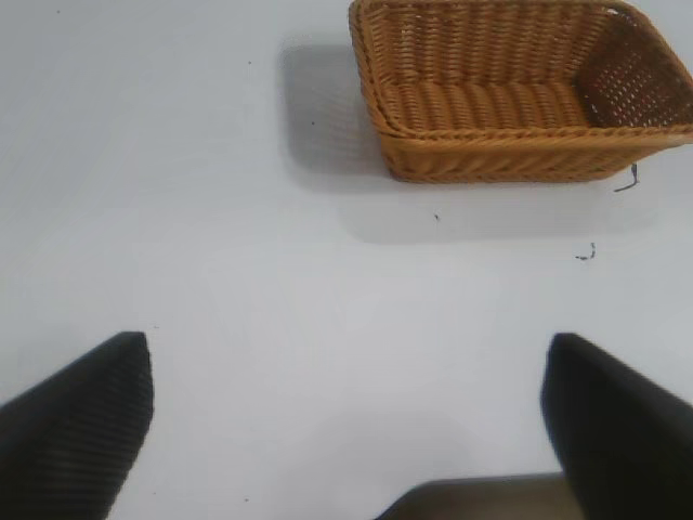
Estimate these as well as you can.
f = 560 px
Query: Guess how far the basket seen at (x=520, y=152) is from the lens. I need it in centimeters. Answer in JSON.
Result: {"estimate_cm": 38.7}
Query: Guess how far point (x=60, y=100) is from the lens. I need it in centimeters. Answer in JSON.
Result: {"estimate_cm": 45.2}
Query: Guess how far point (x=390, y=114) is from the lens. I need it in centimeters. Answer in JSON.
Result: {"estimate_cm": 37.8}
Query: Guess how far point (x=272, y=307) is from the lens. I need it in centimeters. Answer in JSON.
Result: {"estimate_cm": 36.6}
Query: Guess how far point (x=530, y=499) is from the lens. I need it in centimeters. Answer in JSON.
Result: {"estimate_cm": 31.9}
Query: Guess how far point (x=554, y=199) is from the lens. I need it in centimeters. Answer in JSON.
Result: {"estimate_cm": 45.1}
